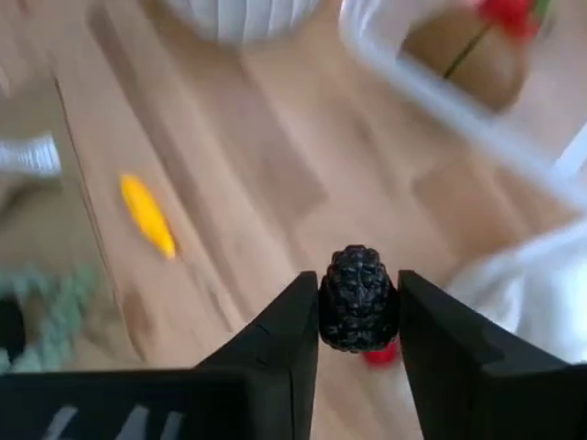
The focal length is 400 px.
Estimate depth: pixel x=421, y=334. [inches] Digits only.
3.1
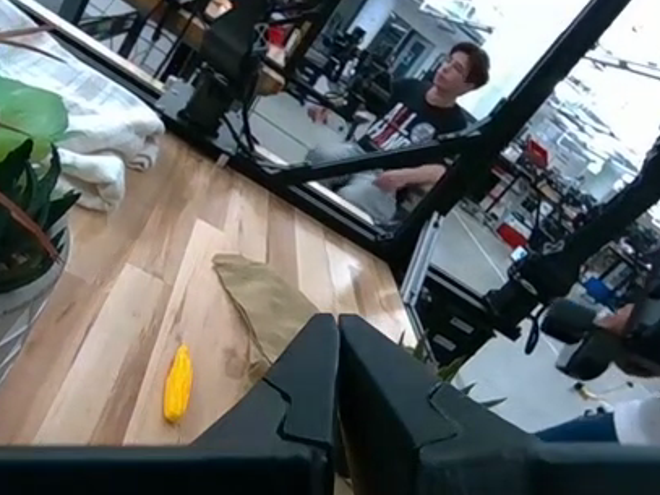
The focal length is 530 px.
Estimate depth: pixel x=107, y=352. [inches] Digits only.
13.4
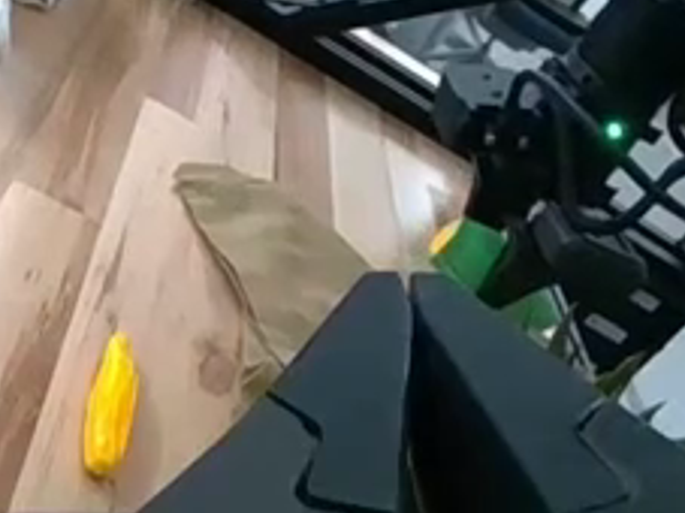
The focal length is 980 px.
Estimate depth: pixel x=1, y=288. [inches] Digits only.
14.9
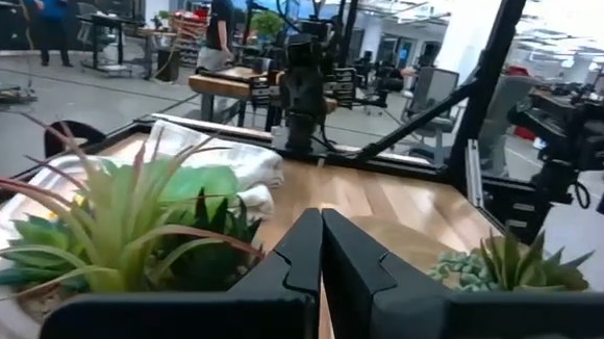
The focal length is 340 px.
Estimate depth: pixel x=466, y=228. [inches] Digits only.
22.6
